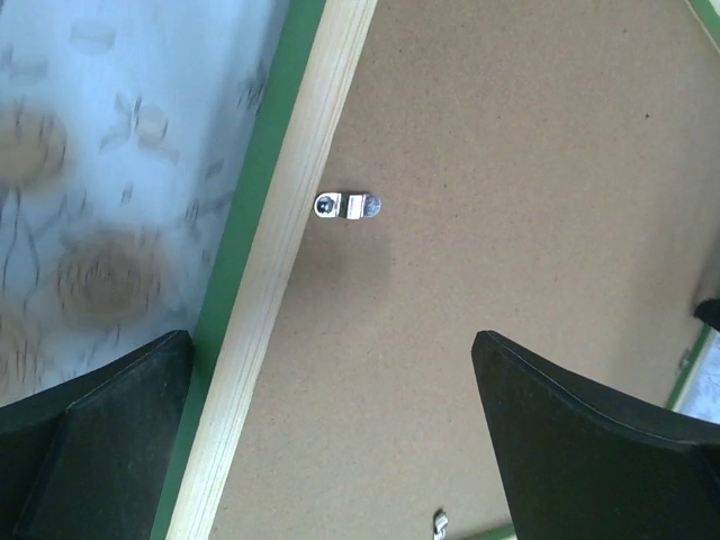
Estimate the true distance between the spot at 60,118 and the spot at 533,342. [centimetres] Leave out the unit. 23.4
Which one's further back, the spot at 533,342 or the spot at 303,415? spot at 533,342
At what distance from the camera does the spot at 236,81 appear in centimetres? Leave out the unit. 13.4
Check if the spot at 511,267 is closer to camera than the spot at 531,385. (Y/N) N
